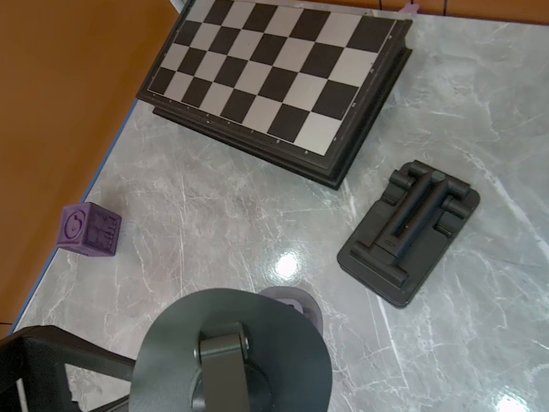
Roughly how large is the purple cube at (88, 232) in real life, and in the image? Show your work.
Physical span: about 6.3 cm
Edges: (84, 254), (94, 204)
Span in pixels = sqrt((94 - 84)^2 + (254 - 204)^2) = 51 px
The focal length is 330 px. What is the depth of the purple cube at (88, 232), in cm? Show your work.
Distance = focal length * physical span / span in pixels = 330 * 6.3 / 51 = 40.8 cm
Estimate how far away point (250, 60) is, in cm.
38.7
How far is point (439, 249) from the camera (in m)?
0.271
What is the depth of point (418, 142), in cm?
31.7
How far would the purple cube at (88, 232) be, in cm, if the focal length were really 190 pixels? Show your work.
Distance = focal length * physical span / span in pixels = 190 * 6.3 / 51 = 23.5 cm
